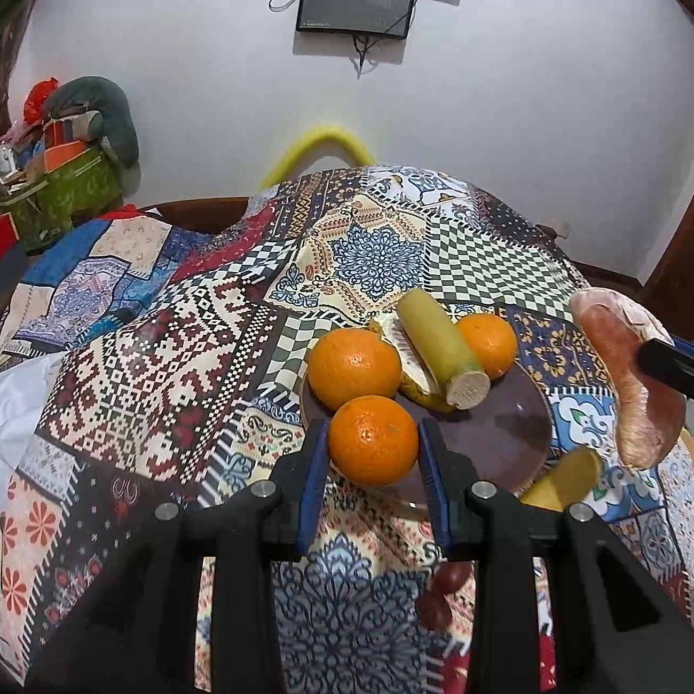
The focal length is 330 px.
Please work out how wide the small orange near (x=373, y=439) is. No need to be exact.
Maybe 3 cm.

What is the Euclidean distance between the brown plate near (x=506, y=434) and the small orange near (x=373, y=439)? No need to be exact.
~17 cm

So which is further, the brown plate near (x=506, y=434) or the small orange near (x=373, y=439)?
The more distant is the brown plate.

